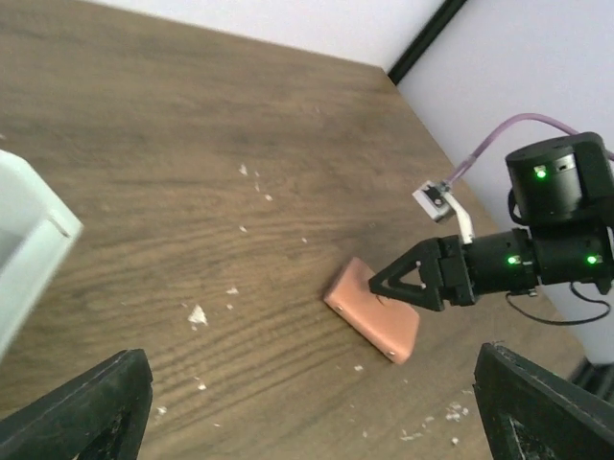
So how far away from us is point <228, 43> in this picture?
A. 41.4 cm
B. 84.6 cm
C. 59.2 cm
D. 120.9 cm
C

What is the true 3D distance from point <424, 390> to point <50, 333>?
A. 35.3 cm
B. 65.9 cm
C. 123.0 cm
A

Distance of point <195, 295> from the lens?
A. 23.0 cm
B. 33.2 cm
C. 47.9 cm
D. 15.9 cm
B

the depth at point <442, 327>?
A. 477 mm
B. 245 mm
A

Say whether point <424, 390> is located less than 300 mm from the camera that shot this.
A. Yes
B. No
B

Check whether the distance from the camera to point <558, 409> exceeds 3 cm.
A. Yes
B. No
A

